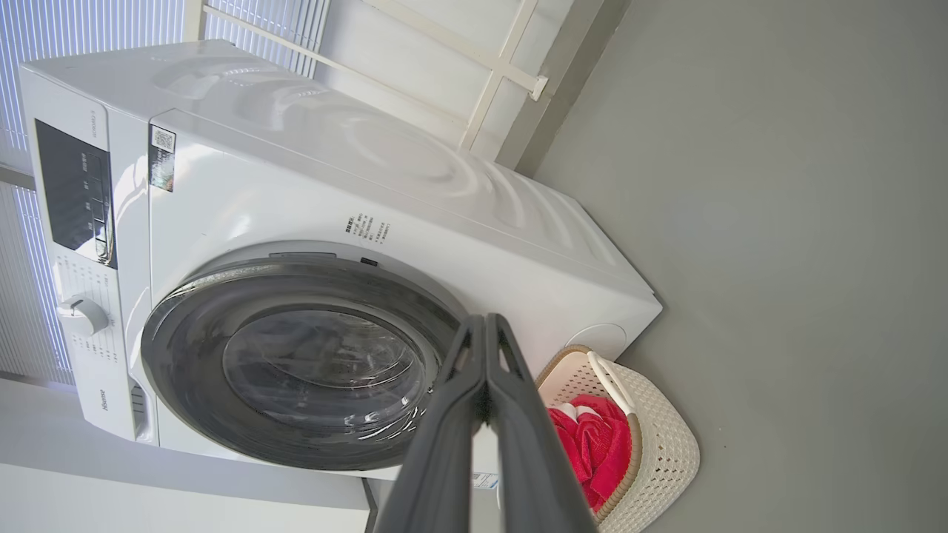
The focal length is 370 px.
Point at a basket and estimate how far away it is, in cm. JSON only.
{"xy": [578, 374], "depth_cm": 57.3}
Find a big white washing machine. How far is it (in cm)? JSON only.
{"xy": [281, 239], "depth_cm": 42.7}
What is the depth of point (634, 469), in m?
0.398
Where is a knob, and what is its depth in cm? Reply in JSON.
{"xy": [84, 317], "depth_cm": 45.6}
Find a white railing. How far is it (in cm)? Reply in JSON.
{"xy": [495, 60], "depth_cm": 108.3}
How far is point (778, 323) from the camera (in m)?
0.402
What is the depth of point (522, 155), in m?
1.145
